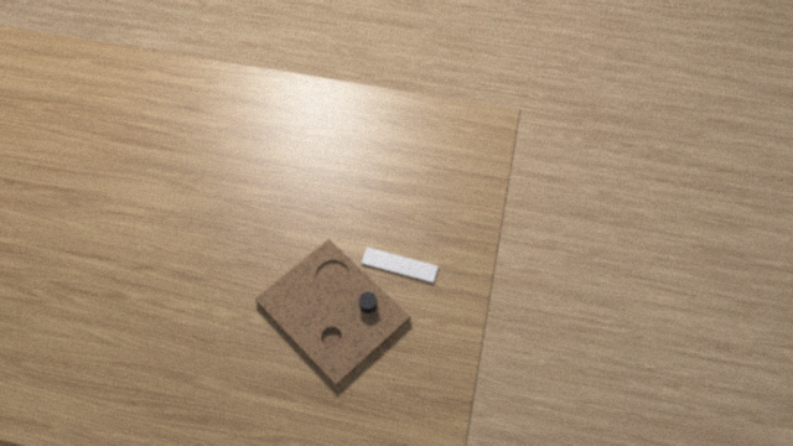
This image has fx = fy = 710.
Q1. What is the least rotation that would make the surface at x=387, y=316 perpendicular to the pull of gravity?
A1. roughly 0°

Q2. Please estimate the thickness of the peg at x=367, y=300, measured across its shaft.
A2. roughly 0.02 metres

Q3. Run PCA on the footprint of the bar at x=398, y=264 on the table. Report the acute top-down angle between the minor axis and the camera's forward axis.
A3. roughly 17°

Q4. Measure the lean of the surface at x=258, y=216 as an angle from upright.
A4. roughly 90°

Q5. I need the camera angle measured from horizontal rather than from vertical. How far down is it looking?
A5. roughly 60°

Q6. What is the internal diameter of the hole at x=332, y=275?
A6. roughly 0.04 metres

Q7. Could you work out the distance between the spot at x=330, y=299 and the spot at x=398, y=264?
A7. roughly 0.09 metres

